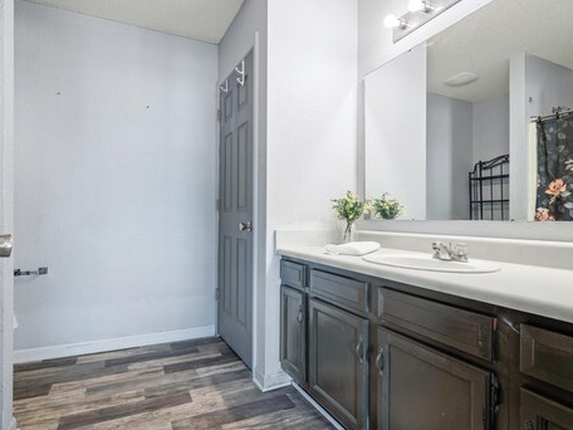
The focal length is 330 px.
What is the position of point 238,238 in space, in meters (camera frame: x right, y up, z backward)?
(-0.33, -0.16, -2.23)

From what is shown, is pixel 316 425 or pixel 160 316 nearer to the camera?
pixel 316 425

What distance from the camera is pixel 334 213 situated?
2.07 metres

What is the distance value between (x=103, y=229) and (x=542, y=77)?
8.58 feet

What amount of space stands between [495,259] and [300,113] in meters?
1.24

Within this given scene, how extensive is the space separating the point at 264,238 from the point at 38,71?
1.94 m

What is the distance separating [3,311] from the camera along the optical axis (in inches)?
52.8

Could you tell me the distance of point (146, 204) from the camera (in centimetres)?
248

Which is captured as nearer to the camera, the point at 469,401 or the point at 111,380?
the point at 469,401

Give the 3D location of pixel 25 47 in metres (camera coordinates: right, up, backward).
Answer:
(-1.76, 1.13, -2.17)

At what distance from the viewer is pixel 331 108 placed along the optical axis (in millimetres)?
2060

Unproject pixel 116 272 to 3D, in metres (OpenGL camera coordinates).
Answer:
(-1.26, -0.43, -2.39)

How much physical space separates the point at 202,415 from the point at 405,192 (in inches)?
61.8

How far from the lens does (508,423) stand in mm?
807

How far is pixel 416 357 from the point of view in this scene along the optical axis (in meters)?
1.04

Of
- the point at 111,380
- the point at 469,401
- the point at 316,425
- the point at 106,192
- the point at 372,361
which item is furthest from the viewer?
the point at 106,192

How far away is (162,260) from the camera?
2.54 meters

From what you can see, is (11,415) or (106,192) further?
(106,192)

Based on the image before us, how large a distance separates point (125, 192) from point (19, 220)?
0.67 meters

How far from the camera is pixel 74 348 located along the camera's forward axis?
2.26 meters

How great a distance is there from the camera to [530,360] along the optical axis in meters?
0.76

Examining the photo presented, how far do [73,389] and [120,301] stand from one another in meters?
0.67

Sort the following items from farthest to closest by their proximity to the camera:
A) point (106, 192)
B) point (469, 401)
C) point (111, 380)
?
point (106, 192) > point (111, 380) > point (469, 401)
